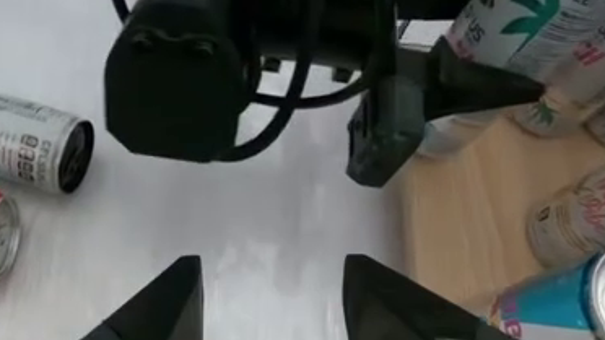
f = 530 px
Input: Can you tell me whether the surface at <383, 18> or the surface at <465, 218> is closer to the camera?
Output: The surface at <383, 18>.
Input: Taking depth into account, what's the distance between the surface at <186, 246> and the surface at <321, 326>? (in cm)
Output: 11.2 centimetres.
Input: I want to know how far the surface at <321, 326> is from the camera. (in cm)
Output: 37.5 centimetres.
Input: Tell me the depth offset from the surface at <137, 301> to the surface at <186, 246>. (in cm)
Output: 29.8 centimetres.
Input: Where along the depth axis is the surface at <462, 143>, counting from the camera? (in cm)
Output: 36.2 centimetres.
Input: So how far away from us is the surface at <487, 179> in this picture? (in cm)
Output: 38.0 centimetres.
